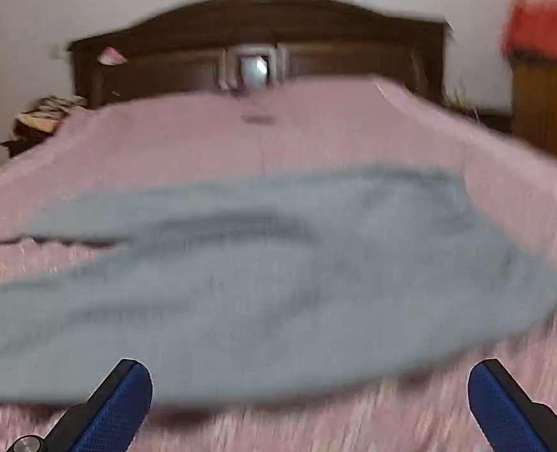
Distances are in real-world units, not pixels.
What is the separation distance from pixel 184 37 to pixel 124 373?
2116 mm

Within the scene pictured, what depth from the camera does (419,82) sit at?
2045 mm

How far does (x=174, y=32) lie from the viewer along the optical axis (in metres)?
1.869

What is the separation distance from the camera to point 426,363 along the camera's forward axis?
0.206 metres

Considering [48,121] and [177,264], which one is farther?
[48,121]

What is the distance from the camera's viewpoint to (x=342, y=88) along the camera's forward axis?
168.9 cm

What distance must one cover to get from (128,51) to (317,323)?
2094mm

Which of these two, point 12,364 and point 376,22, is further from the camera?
point 376,22

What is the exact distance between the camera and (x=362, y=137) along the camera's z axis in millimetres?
1021

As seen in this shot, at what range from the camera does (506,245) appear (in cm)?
32.8

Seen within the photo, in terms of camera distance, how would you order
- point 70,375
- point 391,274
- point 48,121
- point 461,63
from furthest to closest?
point 461,63, point 48,121, point 391,274, point 70,375

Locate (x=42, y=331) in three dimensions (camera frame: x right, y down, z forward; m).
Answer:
(-0.165, 0.070, 0.231)

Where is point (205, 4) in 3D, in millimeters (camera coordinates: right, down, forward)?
(-406, -1176, 1833)

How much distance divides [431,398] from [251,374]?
0.326 feet

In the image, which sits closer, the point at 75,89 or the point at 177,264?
the point at 177,264

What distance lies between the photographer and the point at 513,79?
212.5 cm

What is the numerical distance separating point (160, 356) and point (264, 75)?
6.378 ft

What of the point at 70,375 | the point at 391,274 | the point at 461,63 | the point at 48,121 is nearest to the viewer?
the point at 70,375

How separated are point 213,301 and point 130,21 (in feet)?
7.144

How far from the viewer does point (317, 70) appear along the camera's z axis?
1.984m

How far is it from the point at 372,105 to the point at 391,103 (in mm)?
119

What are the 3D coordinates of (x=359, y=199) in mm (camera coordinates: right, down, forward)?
(90, -29, 433)

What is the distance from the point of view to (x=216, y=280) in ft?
0.935
